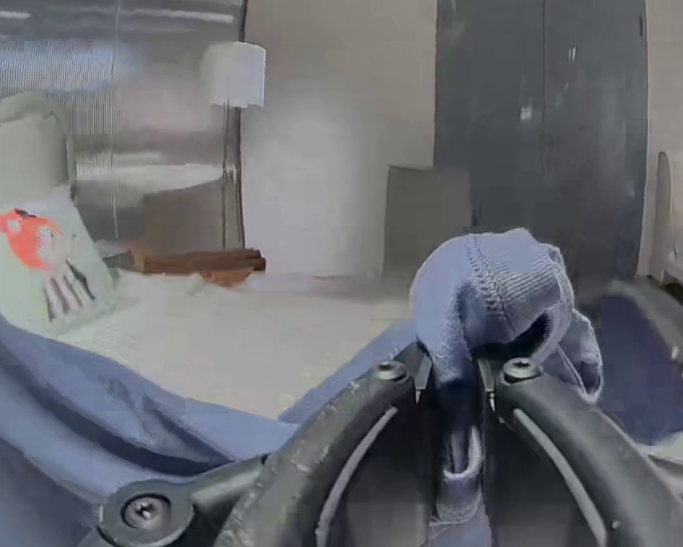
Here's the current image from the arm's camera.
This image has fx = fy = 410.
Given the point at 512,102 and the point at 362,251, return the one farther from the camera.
point at 362,251
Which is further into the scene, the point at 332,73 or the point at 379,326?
point at 332,73
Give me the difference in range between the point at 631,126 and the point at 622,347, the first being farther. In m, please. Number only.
1.36
